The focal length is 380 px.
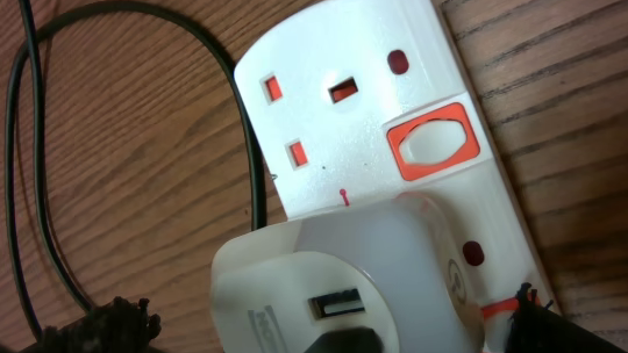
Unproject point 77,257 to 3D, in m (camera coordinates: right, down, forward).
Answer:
(-0.148, 0.051, 0.241)

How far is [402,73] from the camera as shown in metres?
0.100

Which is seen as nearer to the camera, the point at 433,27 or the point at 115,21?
the point at 433,27

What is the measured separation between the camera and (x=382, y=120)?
0.338 feet

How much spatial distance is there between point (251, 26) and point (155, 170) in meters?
0.089

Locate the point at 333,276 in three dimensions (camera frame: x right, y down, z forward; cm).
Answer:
(0.4, 2.1, 7.9)

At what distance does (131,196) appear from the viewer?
0.674 ft

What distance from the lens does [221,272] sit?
0.325 ft

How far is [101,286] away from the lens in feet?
0.765

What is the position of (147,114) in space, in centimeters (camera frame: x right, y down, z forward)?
(-8.2, -3.1, 19.0)

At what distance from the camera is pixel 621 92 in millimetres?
96

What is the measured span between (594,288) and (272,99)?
0.369 feet

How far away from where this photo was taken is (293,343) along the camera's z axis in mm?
87

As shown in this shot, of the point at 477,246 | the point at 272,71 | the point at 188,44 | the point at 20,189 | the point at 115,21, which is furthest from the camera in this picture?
the point at 20,189

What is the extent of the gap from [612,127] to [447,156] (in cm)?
4.6

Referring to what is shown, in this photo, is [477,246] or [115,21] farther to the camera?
[115,21]

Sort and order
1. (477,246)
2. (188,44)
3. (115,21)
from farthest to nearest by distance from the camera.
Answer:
(115,21) → (188,44) → (477,246)

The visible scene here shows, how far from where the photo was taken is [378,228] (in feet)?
0.257

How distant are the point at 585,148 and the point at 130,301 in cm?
23.2

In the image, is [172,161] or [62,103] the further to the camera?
[62,103]

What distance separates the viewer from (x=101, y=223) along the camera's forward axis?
0.733 feet

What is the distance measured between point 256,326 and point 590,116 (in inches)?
4.15
